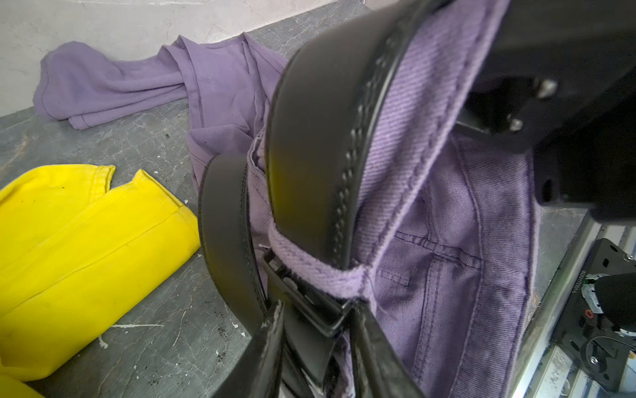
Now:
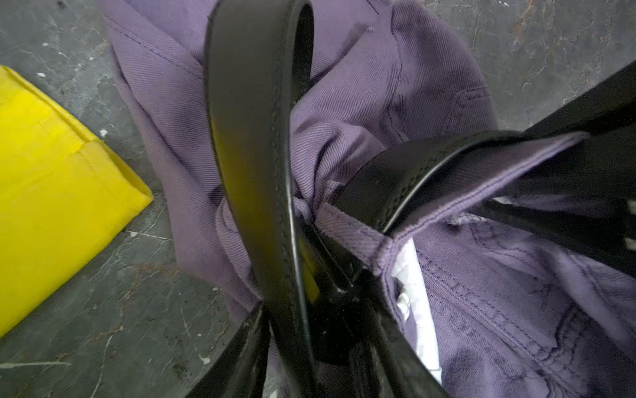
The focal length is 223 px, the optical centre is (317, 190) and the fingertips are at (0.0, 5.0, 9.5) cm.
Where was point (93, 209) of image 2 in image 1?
[182, 241]
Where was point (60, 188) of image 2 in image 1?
[166, 230]
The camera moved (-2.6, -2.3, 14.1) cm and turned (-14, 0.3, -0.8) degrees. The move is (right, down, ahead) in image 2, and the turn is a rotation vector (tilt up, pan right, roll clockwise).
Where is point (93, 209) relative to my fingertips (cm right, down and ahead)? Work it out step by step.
In image 1: (182, 241)
Lens distortion: small
Without the rotation = (182, 241) rotated by (14, -0.3, 0.8) degrees = (183, 184)
Disparity in x = 183 − 93 = 90 px
Pixels from centre = 183 − 317 = -134 px
Depth = (focal length × move right − pixels from centre × move ahead) / disparity = (223 × (-2.6) − (-134) × 14.1) / 90 = (-579.8 − (-1889.4)) / 90 = 1309.6 / 90 = 14.6 cm
Right of the camera = (x − centre x) × depth / focal length = (93 − 317) × 14.6 / 223 = -14.7 cm
Down from the camera = (y − centre y) × depth / focal length = (209 − 190) × 14.6 / 223 = 1.2 cm
From the fingertips = (right, down, depth) − fingertips = (-14.7, 1.2, 14.6) − (0.0, 5.0, 9.5) = (-14.7, -3.8, 5.1) cm
Between the fingers? no
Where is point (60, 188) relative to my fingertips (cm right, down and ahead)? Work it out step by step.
In image 1: (166, 230)
Lens distortion: small
Without the rotation = (166, 230) rotated by (14, -0.3, 0.8) degrees = (166, 173)
Disparity in x = 166 − 60 = 106 px
Pixels from centre = 166 − 317 = -151 px
Depth = (focal length × move right − pixels from centre × move ahead) / disparity = (223 × (-2.6) − (-151) × 14.1) / 106 = (-579.8 − (-2129.1)) / 106 = 1549.3 / 106 = 14.6 cm
Right of the camera ≈ -16.9 cm
Down from the camera ≈ 0.0 cm
From the fingertips = (right, down, depth) − fingertips = (-16.9, 0.0, 14.6) − (0.0, 5.0, 9.5) = (-16.9, -5.0, 5.1) cm
Between the fingers? no
